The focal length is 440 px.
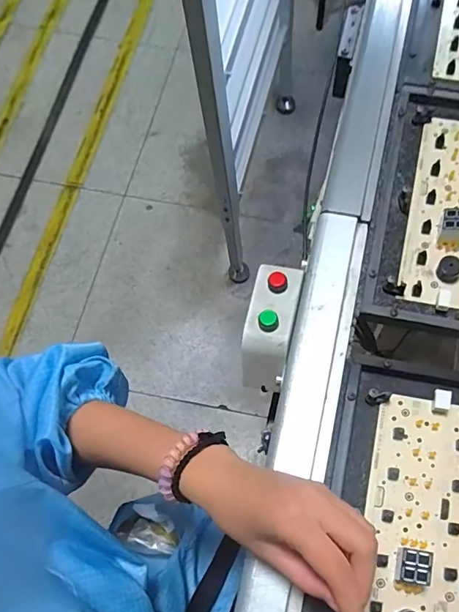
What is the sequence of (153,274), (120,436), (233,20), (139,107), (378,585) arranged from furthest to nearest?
(139,107), (153,274), (233,20), (120,436), (378,585)

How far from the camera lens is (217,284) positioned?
4.323 feet

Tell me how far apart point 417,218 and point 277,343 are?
19.2 centimetres

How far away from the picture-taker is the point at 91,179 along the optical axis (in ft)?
5.033

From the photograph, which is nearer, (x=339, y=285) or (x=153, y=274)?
(x=339, y=285)

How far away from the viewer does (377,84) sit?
0.526 metres

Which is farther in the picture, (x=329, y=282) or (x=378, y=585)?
(x=329, y=282)

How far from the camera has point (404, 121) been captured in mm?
505

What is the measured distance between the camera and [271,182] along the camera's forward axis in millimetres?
1446

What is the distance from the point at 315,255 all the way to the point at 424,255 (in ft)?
0.340

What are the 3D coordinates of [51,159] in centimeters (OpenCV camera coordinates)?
(-51.6, -39.5, 159.1)

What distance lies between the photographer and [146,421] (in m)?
0.388

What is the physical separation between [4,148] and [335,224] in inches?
58.29

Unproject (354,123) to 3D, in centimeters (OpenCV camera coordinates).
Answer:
(13.2, -17.3, 50.1)

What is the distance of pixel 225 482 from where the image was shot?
0.296 meters

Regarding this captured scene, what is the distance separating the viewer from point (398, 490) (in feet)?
1.035

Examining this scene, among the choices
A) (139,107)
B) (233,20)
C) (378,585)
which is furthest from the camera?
(139,107)

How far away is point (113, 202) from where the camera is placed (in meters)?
1.480

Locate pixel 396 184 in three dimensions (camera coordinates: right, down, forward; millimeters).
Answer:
(170, -113, 470)

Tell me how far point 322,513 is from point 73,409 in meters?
0.241

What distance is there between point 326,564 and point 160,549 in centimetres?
31.2

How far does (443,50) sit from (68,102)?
4.552 ft
